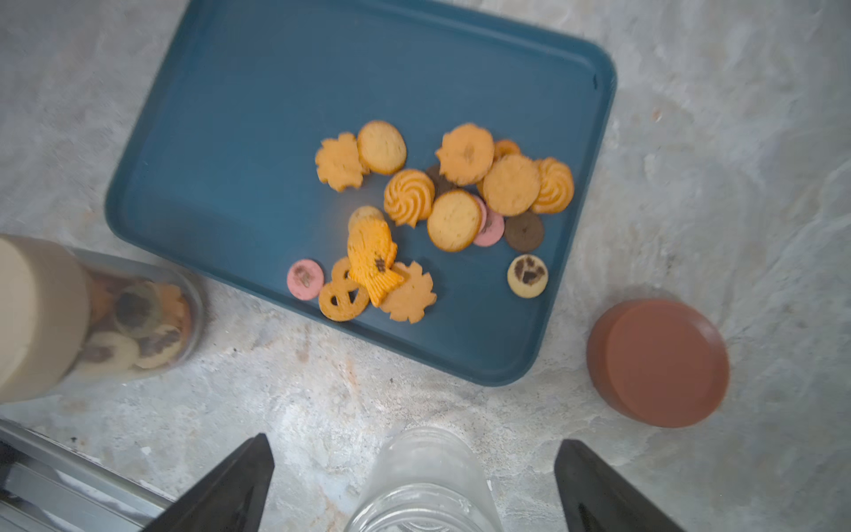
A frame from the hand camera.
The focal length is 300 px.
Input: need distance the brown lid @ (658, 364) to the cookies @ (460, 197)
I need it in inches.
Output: about 6.8 in
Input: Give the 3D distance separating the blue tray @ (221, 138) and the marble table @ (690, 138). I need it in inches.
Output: about 15.5 in
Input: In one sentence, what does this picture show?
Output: Assorted cookies lie on a blue tray on a mottled grey surface, with a jar of more cookies, a round brown lid and a clear container nearby.
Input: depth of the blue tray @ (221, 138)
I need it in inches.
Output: about 10.5 in
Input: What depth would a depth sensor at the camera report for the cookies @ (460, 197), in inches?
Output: about 8.6 in
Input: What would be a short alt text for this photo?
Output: Assorted cookies on a blue tray
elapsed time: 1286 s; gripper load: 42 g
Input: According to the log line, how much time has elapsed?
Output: 1286 s
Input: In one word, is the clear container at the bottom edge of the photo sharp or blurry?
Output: Blurry
